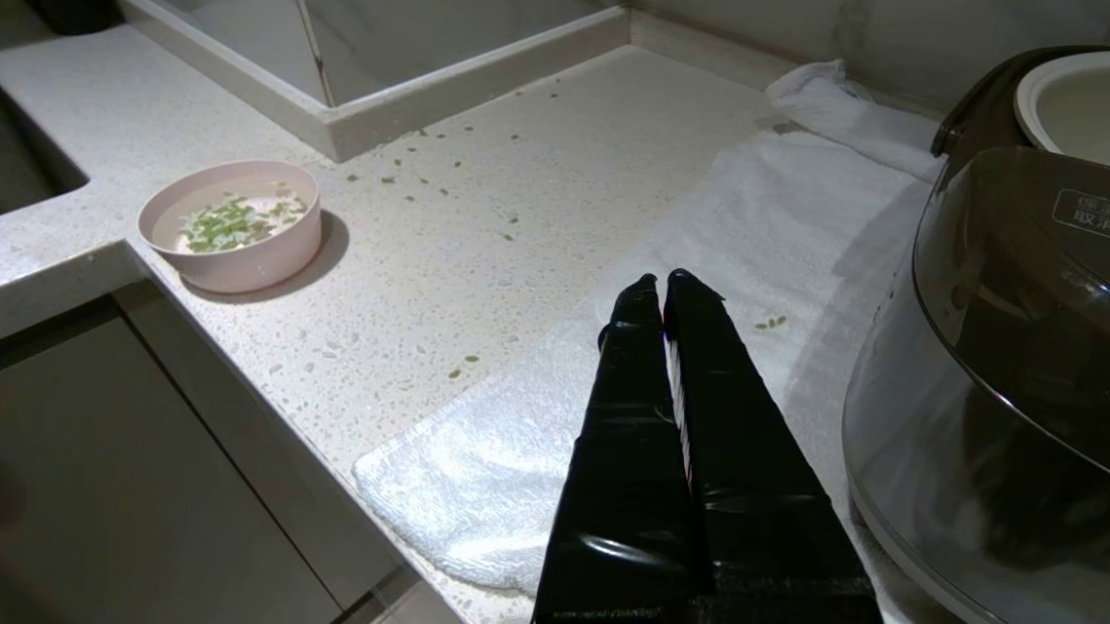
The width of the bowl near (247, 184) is 12.0 centimeters.
